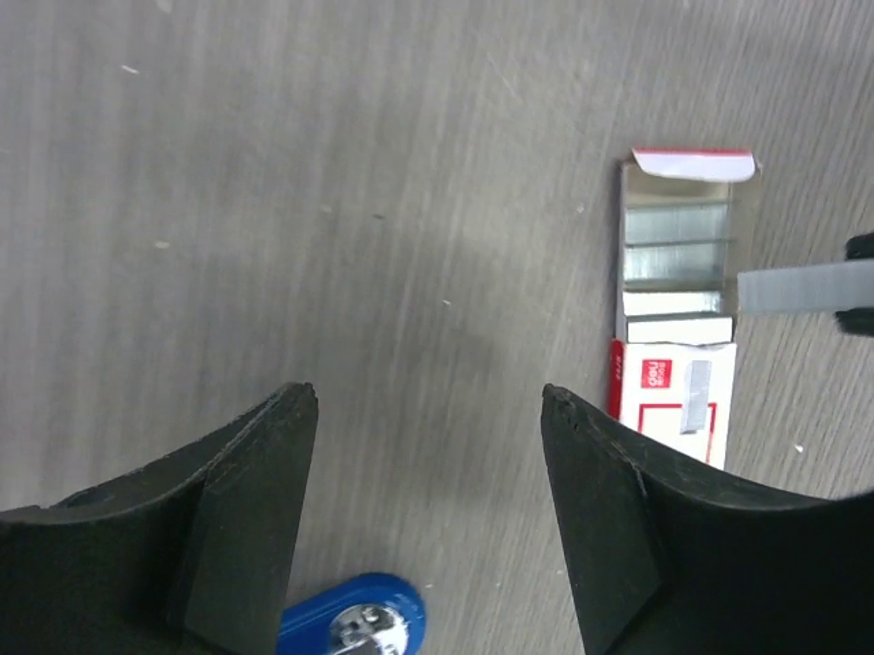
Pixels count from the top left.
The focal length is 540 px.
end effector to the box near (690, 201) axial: 6 centimetres
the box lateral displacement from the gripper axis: right: 9 centimetres
